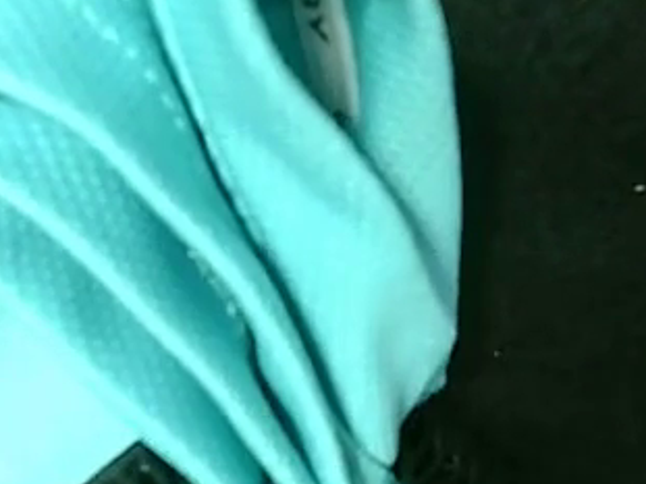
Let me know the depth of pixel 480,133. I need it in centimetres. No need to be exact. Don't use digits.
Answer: Eleven centimetres
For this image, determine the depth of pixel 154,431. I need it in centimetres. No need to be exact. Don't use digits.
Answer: Ten centimetres
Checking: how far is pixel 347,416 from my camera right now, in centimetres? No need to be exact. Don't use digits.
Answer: Eleven centimetres
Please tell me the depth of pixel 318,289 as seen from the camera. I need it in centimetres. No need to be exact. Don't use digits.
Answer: Ten centimetres
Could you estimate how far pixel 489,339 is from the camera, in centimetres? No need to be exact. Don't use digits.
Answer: Thirteen centimetres
